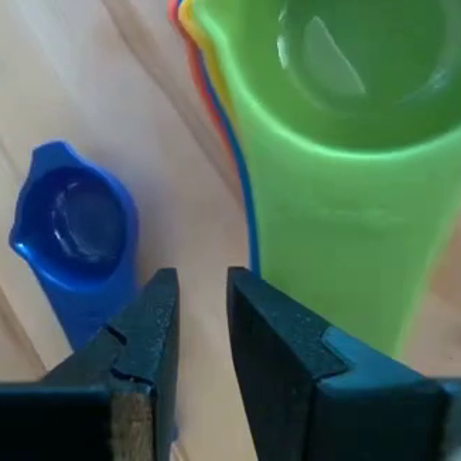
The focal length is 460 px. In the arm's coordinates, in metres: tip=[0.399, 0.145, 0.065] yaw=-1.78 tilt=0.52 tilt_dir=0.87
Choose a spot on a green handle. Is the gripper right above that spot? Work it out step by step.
Green handle: at (345, 258)
Going straight down, the gripper lands at: (276, 238)
Gap right in the image ≈ 0.028 m
Gap up in the image ≈ 0.007 m (measured in the arm's xy plane; from this camera angle, the point appears below the landing spot)
Image right, in the arm's axes = (cos(yaw), sin(yaw)) = (cos(-1.78), sin(-1.78)) = (-0.208, -0.978)
Image up, in the arm's axes = (-sin(yaw), cos(yaw)) = (0.978, -0.208)
Move = gap right × image right + gap up × image up = 0.028 × (-0.208, -0.978) + 0.007 × (0.978, -0.208) = (0.001, -0.029) m
Goal = tip + move = (0.399, 0.145) + (0.001, -0.029) = (0.400, 0.116) m
Length of the move = √(0.001² + (-0.029)²) = 0.029 m
Lined up (within 0.02 m)? 0.029 ≥ 0.02, so no
